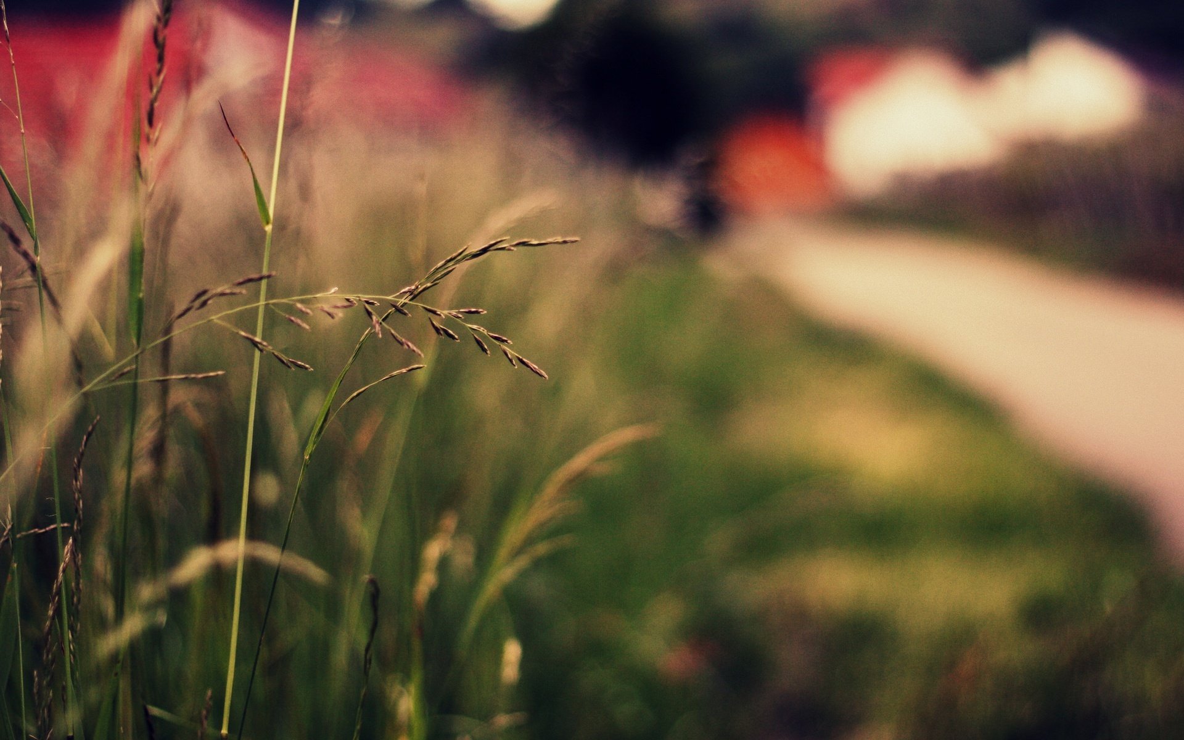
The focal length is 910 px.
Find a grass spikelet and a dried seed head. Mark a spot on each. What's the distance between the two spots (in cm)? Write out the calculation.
Grass spikelet: at (433, 560), depth ≈ 51.2 cm
Dried seed head: at (187, 377), depth ≈ 34.3 cm
Gap across the image ≈ 12.2 cm
Depth gap = 51.2 - 34.3 = 16.9 cm
Distance = √(gap across the image² + depth gap²) = √(12.2² + 16.9²) = 20.8 cm
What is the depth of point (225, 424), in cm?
67.2
